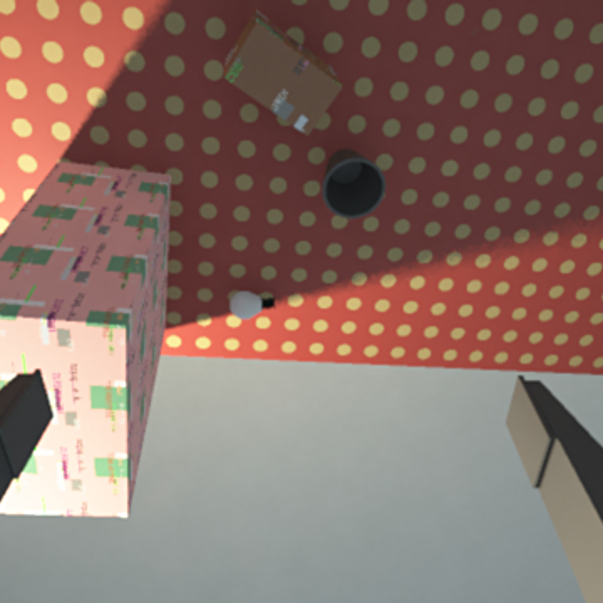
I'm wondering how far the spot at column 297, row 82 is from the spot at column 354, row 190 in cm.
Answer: 12.3 cm
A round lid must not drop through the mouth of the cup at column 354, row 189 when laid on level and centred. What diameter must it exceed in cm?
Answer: 4.7 cm
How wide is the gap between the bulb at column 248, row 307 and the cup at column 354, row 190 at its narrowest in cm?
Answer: 12.1 cm
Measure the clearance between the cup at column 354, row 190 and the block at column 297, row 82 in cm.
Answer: 3.6 cm
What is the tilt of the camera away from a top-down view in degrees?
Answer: 34°
